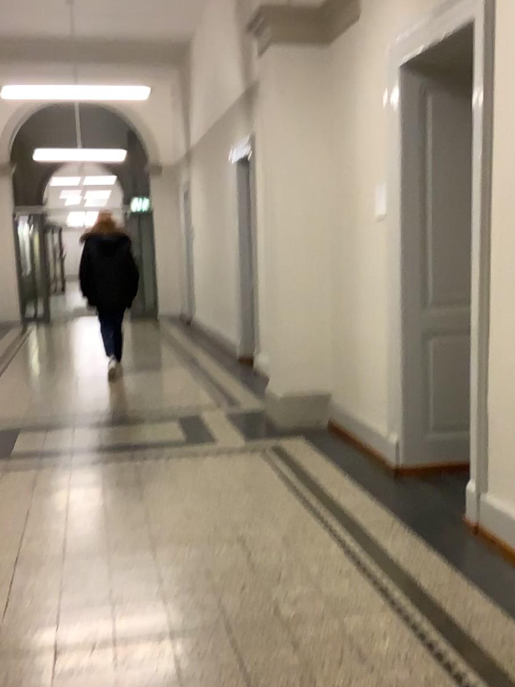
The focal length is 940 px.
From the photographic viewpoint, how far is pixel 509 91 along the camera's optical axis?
12.5ft

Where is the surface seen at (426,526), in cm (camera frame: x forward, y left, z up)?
(432, -79, -86)

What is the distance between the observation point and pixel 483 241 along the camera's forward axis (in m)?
3.96

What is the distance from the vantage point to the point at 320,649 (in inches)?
122

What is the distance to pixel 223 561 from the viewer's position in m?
3.95

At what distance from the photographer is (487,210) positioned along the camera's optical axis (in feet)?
12.9

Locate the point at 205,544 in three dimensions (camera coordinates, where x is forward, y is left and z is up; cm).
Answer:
(416, 23, -90)

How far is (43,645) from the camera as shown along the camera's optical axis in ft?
10.7

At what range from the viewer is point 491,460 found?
4.06 m

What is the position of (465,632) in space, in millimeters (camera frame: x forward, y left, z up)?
(3137, -713, -990)

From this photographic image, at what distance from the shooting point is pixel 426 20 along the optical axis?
463 centimetres

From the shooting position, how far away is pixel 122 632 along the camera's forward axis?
333cm
